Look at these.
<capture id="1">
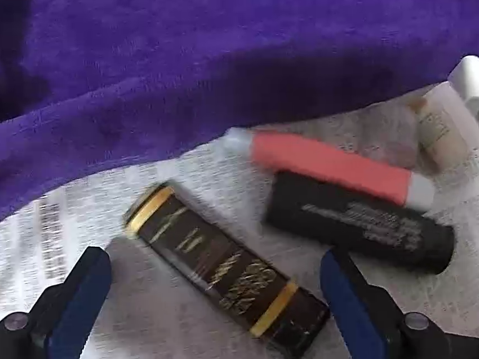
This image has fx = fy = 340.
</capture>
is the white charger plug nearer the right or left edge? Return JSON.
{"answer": "right"}
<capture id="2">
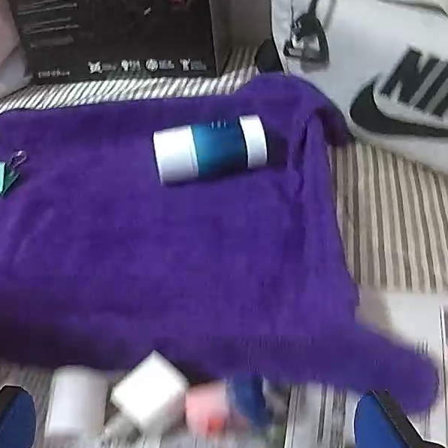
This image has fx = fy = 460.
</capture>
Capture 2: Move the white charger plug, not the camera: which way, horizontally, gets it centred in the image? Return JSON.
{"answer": "right"}
